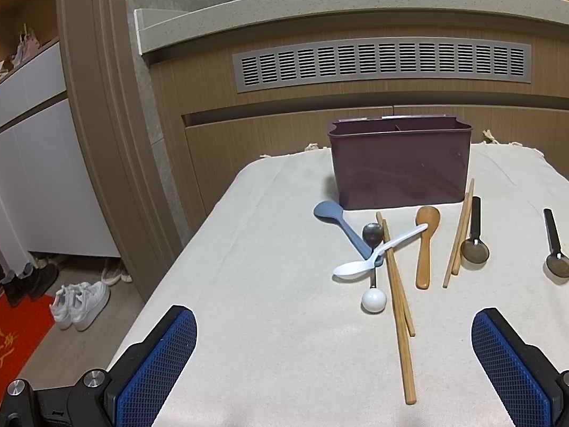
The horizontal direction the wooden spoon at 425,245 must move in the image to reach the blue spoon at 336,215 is left.
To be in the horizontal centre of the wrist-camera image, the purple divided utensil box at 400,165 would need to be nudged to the left.
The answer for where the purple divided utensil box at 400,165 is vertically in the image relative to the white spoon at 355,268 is up.
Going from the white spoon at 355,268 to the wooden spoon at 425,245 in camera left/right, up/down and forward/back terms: 8 cm right, 2 cm up and 2 cm forward.
